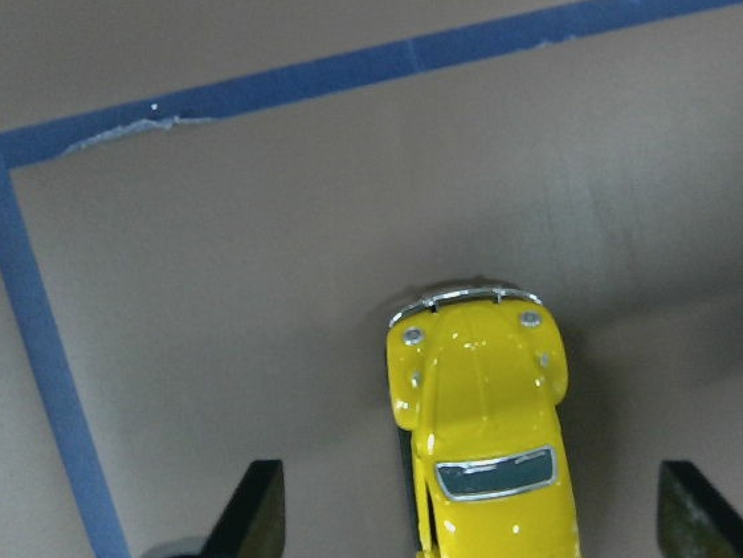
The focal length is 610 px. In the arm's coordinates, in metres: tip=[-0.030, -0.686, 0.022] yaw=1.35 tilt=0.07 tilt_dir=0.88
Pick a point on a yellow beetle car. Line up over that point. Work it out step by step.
Yellow beetle car: at (476, 357)
Going straight down, the gripper lands at: (466, 473)
Error right in the picture ≈ 0.002 m
Error up in the picture ≈ 0.032 m
Picture right, in the arm's axes = (cos(yaw), sin(yaw)) = (cos(1.35), sin(1.35)) = (0.219, 0.976)
Picture up, in the arm's axes = (-sin(yaw), cos(yaw)) = (-0.976, 0.219)
Move = error right × picture right + error up × picture up = 0.002 × (0.219, 0.976) + 0.032 × (-0.976, 0.219) = (-0.031, 0.009) m
Target = tip + move = (-0.030, -0.686) + (-0.031, 0.009) = (-0.061, -0.677) m
Length of the move = √((-0.031)² + 0.009²) = 0.032 m
Already lined up (within 0.02 m)? 0.032 ≥ 0.02, so no
